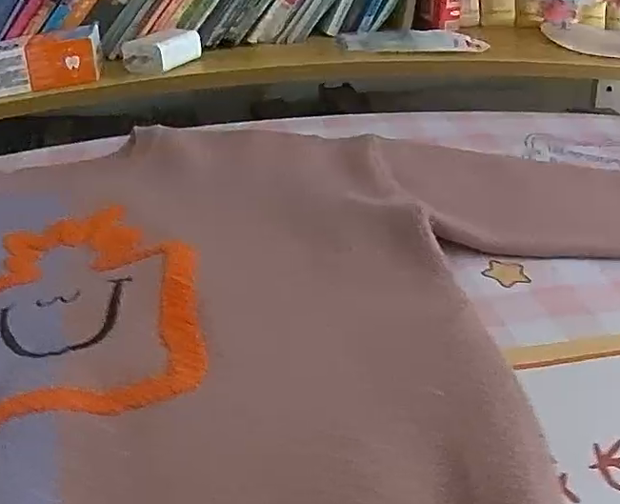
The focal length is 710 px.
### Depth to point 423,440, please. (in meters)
Somewhere near 0.255 m.

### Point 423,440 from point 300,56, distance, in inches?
Approximately 16.4 in.

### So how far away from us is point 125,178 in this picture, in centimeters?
Estimated at 45.8 cm.

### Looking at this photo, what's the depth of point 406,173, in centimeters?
Roughly 45.6 cm from the viewpoint.

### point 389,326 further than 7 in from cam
yep

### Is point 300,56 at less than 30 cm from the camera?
nope

